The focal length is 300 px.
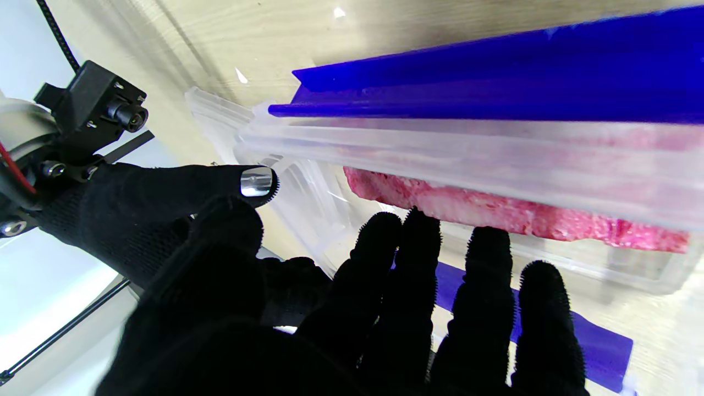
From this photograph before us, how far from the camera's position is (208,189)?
5.96 inches

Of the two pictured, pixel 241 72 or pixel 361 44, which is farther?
pixel 241 72

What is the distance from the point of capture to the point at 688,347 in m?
0.151

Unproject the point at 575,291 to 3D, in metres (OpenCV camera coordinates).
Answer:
(0.121, 0.052, 0.168)

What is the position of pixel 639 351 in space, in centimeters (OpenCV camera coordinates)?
(16.3, 8.9, 17.2)

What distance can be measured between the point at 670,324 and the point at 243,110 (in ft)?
1.001

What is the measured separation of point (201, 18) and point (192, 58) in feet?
0.181

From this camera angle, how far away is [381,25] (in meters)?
0.128

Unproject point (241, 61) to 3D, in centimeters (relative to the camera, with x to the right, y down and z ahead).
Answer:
(-8.2, -9.6, 20.9)

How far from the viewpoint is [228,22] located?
0.622ft

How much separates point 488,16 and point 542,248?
0.121 m

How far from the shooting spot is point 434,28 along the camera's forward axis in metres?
0.115

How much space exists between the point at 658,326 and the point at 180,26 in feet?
1.178

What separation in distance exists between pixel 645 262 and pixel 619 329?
6.3 centimetres

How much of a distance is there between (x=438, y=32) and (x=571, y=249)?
123 millimetres

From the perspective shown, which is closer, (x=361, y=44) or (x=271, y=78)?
(x=361, y=44)

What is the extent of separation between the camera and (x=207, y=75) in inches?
10.06

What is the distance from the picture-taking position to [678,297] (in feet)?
0.436

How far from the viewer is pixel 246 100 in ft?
0.791

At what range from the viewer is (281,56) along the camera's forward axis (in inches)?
7.12
